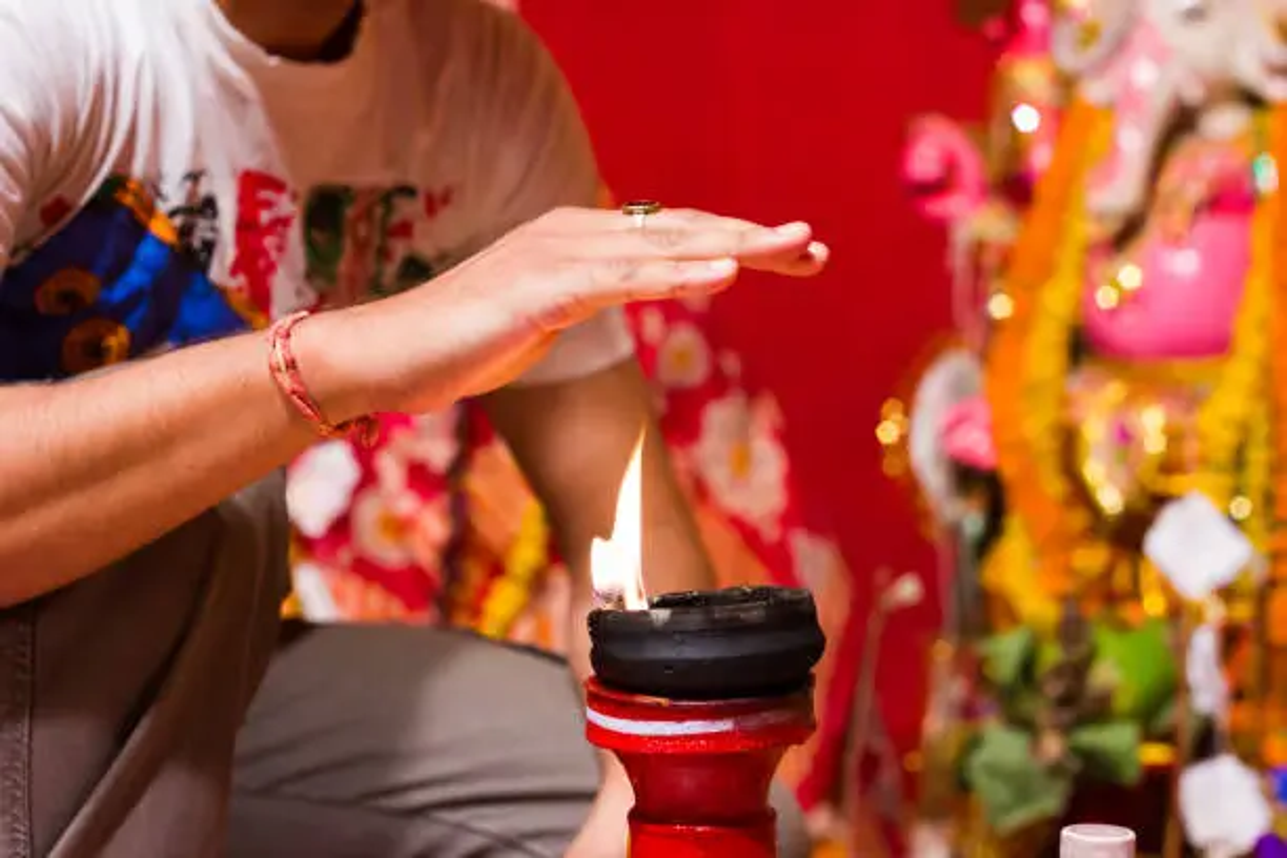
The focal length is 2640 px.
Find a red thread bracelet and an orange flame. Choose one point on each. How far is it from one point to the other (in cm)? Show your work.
Red thread bracelet: pixel (299, 387), depth: about 106.2 cm
Orange flame: pixel (623, 543), depth: about 91.8 cm
Difference in the image plane: about 14.3 cm
Depth difference = 106.2 - 91.8 = 14.4 cm
Total distance = sqrt(difference in the image plane^2 + depth difference^2) = sqrt(14.3^2 + 14.4^2) = 20.3 cm
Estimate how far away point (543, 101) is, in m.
1.356
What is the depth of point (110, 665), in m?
1.113
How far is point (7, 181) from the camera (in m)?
1.116
